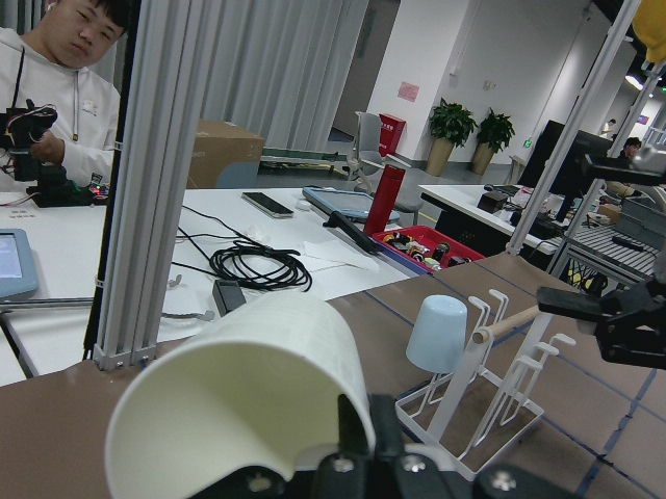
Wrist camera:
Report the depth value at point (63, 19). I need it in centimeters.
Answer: Point (63, 19) sits about 125.0 cm away.
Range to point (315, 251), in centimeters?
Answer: Point (315, 251) sits about 125.0 cm away.
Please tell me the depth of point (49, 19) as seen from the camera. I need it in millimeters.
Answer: Somewhere near 1268 mm.
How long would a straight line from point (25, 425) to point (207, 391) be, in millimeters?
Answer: About 395 mm.
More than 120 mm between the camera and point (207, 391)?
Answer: Yes
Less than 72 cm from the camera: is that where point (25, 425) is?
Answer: Yes
